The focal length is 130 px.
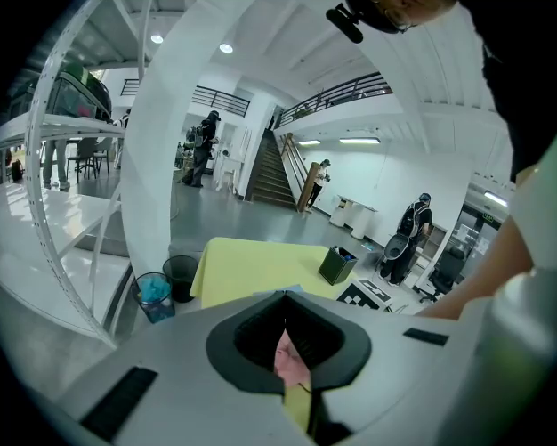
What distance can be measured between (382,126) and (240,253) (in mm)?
3664

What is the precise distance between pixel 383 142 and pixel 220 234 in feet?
13.21

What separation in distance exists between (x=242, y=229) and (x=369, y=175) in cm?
325.4

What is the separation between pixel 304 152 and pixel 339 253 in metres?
5.28

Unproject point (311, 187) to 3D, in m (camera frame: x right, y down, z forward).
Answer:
(0.793, -0.853, 3.106)

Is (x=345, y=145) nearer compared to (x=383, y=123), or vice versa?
(x=383, y=123)

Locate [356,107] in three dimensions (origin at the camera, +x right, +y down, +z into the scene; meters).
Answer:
(1.548, -2.352, 1.990)

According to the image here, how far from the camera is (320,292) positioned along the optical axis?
1.313ft

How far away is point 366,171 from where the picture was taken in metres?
2.95

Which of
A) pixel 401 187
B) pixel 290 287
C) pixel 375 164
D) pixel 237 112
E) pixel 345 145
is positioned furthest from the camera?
pixel 237 112

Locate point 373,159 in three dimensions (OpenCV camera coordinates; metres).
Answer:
(2.374, -1.608, 2.791)

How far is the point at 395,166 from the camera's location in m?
2.35

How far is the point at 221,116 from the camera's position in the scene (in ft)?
14.18

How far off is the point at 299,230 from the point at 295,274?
1.73 metres

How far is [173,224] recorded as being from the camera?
3.696 ft

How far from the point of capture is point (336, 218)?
3248 mm

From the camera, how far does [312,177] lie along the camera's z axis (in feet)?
9.91

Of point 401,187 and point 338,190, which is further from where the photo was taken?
point 338,190

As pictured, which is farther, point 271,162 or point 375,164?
point 271,162

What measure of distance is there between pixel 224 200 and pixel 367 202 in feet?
10.45

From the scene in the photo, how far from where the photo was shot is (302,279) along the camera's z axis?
43.7cm

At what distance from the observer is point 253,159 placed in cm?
245.6

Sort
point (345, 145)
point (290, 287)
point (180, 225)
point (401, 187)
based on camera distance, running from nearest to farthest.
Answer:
1. point (290, 287)
2. point (180, 225)
3. point (401, 187)
4. point (345, 145)
